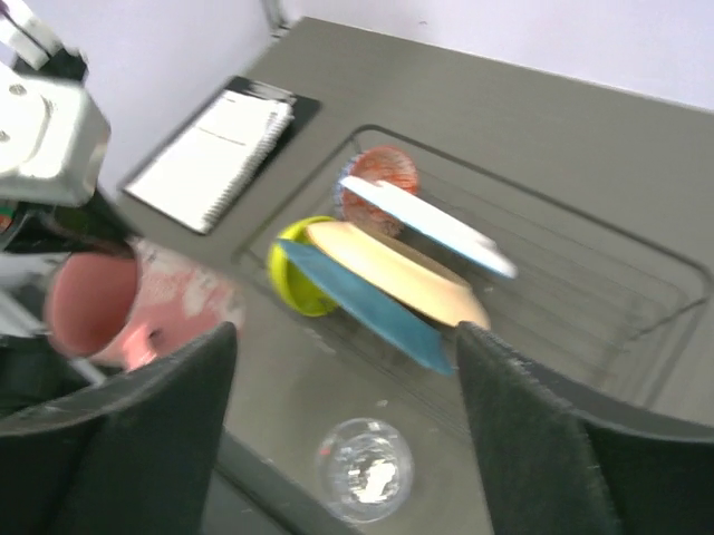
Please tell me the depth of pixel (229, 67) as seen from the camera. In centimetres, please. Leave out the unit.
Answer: 88.3
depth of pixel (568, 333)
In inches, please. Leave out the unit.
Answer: 19.2
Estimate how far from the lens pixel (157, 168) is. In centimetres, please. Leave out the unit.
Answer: 72.2
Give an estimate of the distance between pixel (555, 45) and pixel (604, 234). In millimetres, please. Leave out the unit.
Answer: 321
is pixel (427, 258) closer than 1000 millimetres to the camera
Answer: yes
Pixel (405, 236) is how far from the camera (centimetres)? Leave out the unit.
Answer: 58.5
